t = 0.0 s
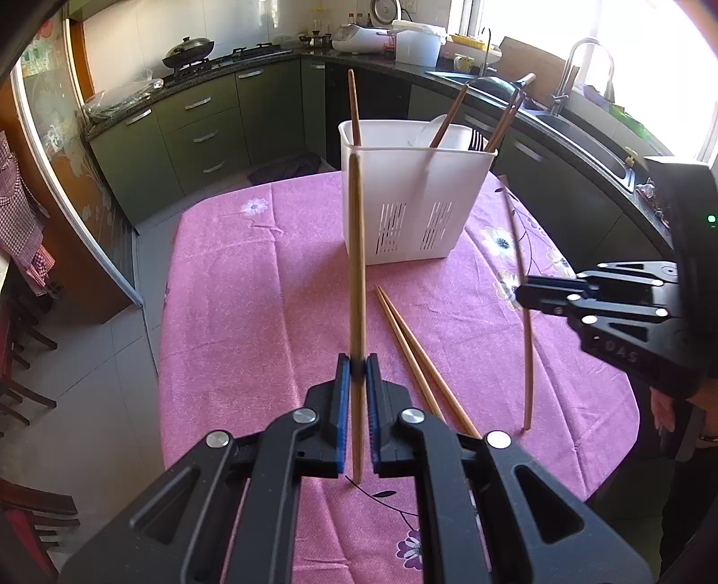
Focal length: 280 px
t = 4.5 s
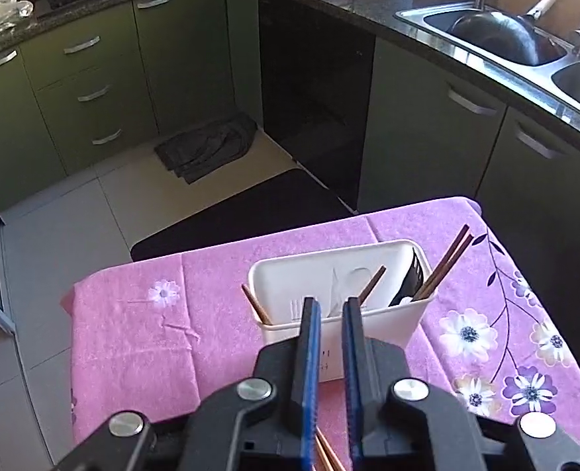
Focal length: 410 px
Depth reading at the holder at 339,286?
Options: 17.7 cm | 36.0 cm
36.0 cm
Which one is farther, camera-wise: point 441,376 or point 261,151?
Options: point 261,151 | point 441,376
point 261,151
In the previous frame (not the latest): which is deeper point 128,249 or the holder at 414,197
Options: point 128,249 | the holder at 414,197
point 128,249
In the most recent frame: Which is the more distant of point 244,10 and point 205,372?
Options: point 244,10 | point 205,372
point 244,10
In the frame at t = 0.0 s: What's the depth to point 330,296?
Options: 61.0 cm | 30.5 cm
30.5 cm
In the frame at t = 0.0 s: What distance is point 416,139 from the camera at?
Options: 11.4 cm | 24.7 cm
24.7 cm
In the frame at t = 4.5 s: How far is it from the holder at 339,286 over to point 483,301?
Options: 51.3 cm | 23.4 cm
23.4 cm
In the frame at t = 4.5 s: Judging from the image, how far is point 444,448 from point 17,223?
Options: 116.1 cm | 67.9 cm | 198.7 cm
198.7 cm
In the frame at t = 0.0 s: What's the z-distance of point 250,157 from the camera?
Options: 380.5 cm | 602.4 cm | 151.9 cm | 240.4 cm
151.9 cm
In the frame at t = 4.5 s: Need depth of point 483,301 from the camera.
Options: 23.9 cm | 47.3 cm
47.3 cm
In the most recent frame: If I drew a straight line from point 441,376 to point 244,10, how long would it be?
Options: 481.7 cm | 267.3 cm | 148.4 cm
148.4 cm
